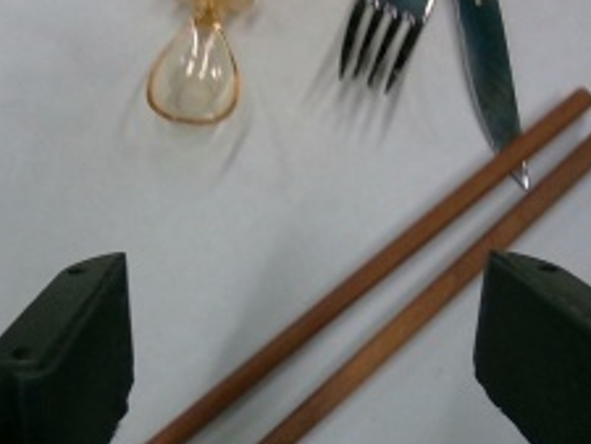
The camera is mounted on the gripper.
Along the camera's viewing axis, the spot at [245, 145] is eighteen centimetres out.
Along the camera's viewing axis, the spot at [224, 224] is seventeen centimetres out.
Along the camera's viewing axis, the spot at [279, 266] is sixteen centimetres out.
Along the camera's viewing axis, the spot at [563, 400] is eight centimetres out.
